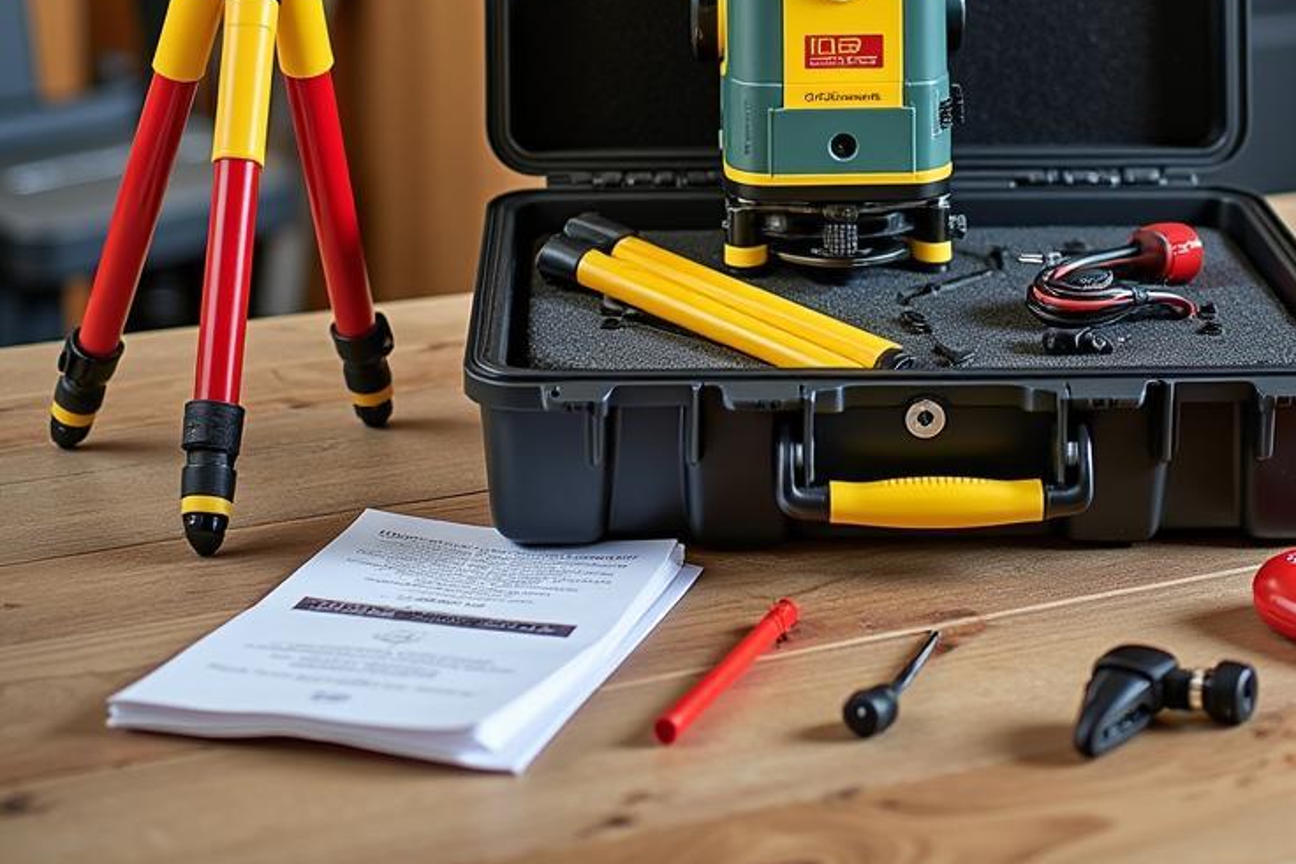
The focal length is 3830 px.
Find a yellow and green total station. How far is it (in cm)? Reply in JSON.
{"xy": [830, 58], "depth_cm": 172.8}
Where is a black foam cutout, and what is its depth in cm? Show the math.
Pixel: (948, 312)
Endpoints: (530, 322), (1288, 312)
Apparent size = √((1288 - 530)² + (322 - 312)²) = 758 px
Real size ≈ 34.8 cm
Depth = focal length · real size / apparent size = 3830 · 34.8 / 758 = 175.8 cm
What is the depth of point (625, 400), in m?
1.651
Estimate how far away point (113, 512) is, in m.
1.706
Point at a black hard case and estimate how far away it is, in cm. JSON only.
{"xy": [1043, 58], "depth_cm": 194.6}
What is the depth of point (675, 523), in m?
1.679
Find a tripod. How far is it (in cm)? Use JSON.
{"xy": [256, 29], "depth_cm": 169.9}
